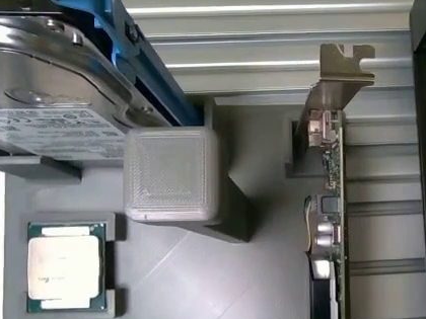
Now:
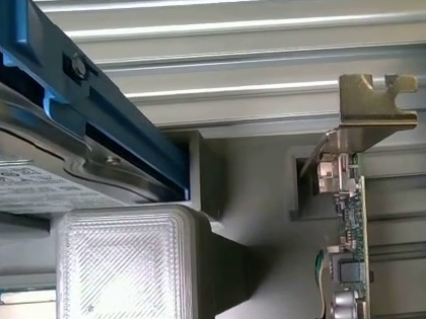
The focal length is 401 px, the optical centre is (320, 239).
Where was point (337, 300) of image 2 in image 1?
[319, 228]
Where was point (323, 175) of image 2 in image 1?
[312, 131]
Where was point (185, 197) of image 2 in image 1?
hidden
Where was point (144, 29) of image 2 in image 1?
[165, 9]
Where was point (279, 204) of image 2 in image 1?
[277, 163]
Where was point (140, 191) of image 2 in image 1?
hidden
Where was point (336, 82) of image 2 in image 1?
hidden
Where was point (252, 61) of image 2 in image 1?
[257, 40]
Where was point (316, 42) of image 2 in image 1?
[314, 25]
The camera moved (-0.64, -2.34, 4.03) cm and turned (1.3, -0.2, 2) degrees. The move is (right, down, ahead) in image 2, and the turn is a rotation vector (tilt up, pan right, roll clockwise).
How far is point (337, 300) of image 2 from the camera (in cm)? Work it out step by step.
Same point in image 1: (319, 228)
Lens distortion: small
Without the rotation = (319, 228) rotated by (-1.3, 0.2, -2) degrees = (320, 237)
Shift in y = 237 - 300 = -63 px
Pixels from centre = 237 - 239 = -2 px
Depth = (focal length × move down - pixels from centre × move ahead) / shift = (401 × (-2.34) - (-2) × 4.03) / (-63) = (-938.34 - (-8.06)) / (-63) = -930.28 / (-63) = 14.8 cm
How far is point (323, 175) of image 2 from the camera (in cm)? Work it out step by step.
Same point in image 1: (312, 131)
Lens distortion: small
Without the rotation = (312, 131) rotated by (-1.3, 0.2, -2) degrees = (310, 141)
Shift in y = 141 - 175 = -34 px
Pixels from centre = 141 - 239 = -98 px
Depth = (focal length × move down - pixels from centre × move ahead) / shift = (401 × (-2.34) - (-98) × 4.03) / (-34) = (-938.34 - (-394.94)) / (-34) = -543.4 / (-34) = 16.0 cm
